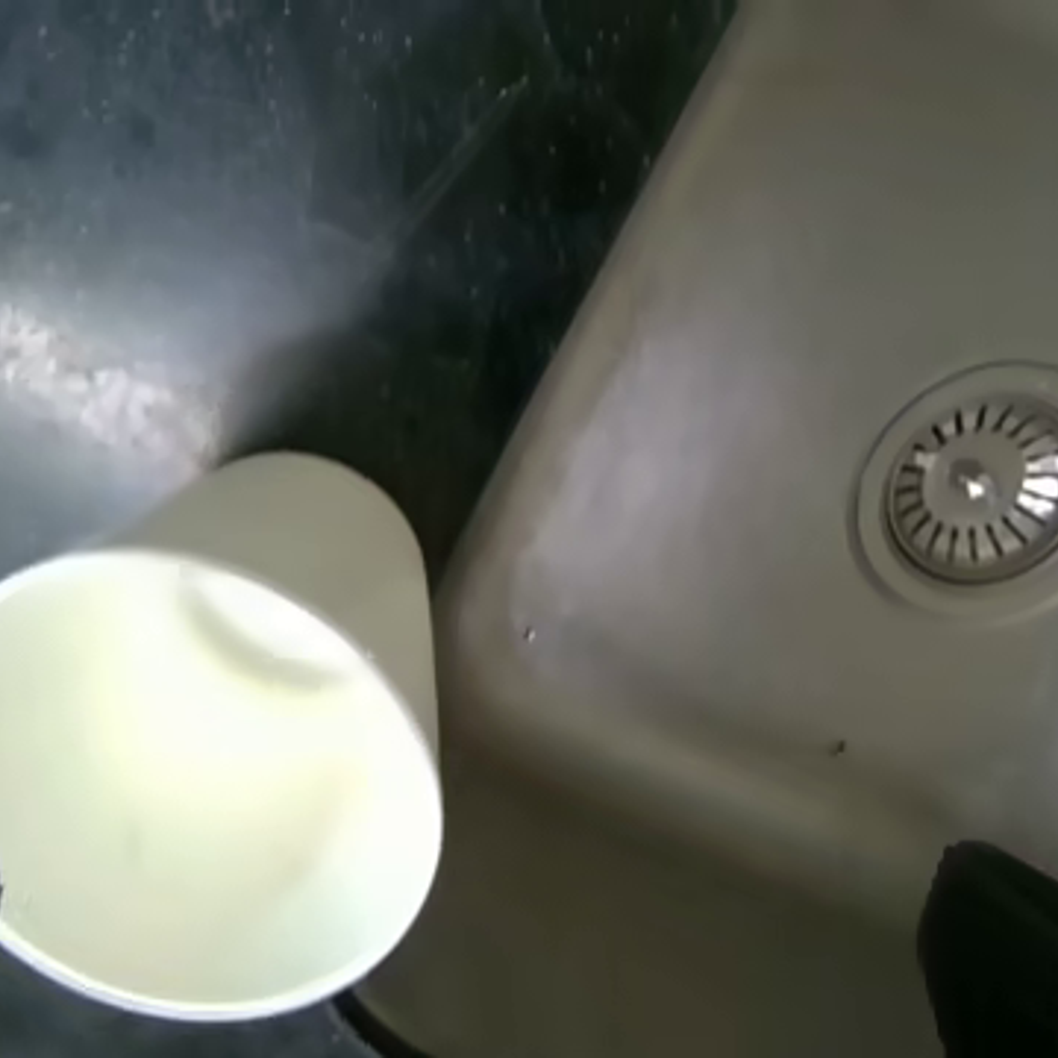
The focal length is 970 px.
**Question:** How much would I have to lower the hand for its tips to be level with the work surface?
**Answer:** The tips are 11.4 cm up.

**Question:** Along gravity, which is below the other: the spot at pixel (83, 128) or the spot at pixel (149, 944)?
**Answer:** The spot at pixel (83, 128) is lower.

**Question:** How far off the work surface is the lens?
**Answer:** It's 19.3 cm up.

